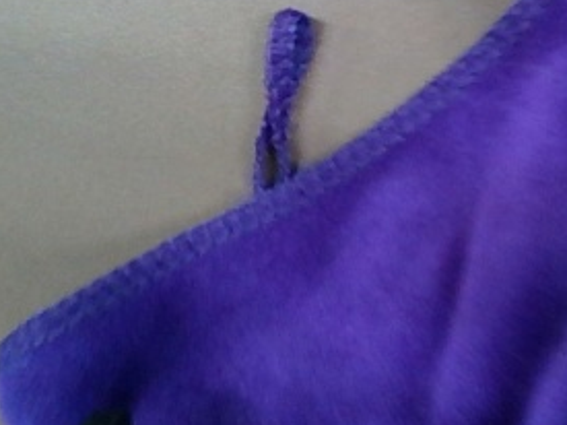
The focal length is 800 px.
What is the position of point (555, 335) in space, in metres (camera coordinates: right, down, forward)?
(0.050, 0.023, 0.143)

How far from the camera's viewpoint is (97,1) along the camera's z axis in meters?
0.181

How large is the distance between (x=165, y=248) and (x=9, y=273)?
2.20 inches

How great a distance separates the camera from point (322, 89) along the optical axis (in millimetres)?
173

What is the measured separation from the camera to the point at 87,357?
15.9 centimetres

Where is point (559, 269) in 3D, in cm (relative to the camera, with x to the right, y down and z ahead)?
(5.1, 1.1, 14.2)

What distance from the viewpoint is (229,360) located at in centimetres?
16.0

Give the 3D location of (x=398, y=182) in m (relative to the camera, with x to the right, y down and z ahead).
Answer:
(0.023, -0.006, 0.155)

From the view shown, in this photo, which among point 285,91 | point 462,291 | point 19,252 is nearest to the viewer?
point 462,291

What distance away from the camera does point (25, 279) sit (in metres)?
0.199

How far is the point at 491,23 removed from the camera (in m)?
0.161

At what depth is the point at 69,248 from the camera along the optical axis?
19.5cm

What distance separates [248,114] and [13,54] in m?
0.055

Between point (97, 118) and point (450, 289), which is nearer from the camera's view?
point (450, 289)

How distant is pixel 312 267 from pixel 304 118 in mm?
35

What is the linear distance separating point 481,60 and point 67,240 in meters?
0.104

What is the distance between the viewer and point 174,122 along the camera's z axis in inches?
7.19

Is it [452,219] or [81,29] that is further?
[81,29]

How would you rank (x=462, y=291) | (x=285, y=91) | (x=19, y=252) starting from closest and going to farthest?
(x=462, y=291) < (x=285, y=91) < (x=19, y=252)

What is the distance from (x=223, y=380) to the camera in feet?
0.527

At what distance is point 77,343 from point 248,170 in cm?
5.0

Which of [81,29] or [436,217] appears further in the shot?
[81,29]

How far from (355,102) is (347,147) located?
0.61 inches
